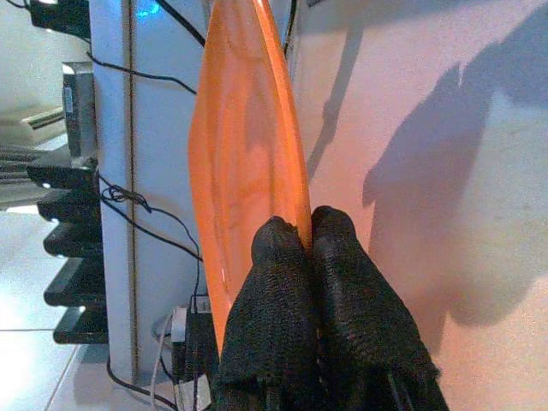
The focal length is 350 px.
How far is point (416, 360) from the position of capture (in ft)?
0.19

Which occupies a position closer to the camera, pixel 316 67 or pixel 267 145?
pixel 267 145

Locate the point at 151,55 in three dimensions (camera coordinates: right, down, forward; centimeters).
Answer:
(-15.3, -18.8, 41.7)

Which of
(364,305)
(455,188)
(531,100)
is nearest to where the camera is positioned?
(364,305)

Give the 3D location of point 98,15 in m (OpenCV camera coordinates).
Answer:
(-0.205, -0.222, 0.391)

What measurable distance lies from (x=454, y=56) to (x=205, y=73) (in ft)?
0.49

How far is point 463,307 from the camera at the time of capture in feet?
0.43

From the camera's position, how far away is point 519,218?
10.9cm

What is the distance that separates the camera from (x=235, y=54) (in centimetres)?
18.0

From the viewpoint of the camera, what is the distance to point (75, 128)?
0.40m

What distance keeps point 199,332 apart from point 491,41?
492 mm

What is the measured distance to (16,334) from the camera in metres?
0.72

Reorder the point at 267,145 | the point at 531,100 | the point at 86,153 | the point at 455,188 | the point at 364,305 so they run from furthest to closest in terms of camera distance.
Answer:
1. the point at 86,153
2. the point at 267,145
3. the point at 455,188
4. the point at 531,100
5. the point at 364,305

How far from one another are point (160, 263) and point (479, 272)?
50.4cm

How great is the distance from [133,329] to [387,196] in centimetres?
55.1

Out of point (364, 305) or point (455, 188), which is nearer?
point (364, 305)

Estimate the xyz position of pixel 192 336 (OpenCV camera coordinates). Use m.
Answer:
(-0.124, 0.186, 0.506)

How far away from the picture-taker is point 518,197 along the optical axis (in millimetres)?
110

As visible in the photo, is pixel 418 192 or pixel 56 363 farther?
pixel 56 363

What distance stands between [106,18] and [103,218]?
10.20 inches

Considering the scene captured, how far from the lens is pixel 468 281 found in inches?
5.09

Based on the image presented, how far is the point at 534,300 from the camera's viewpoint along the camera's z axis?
103 mm

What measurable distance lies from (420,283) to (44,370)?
0.77 metres
